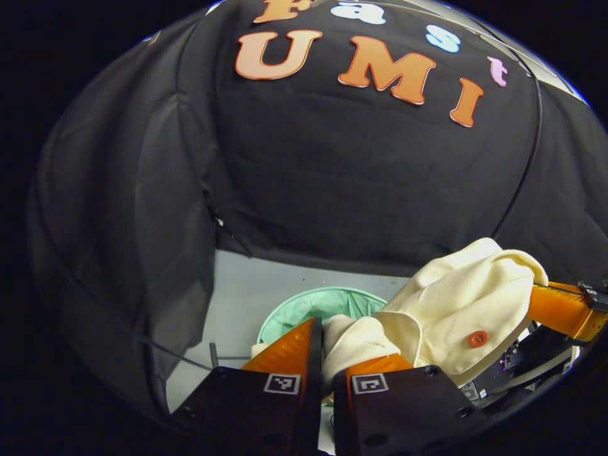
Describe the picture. A gripper with orange fingers holds a cream cloth item near a round green container, with colourful letters on a black fabric backdrop behind.
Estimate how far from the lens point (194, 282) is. Approx. 30.7 inches.
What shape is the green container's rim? Round
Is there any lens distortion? Yes, strong fisheye distortion
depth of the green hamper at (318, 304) Approx. 19.4 inches.
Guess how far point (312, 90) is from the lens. Approx. 20.8 inches.
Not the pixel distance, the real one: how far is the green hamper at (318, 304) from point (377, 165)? Approx. 22.4 inches.
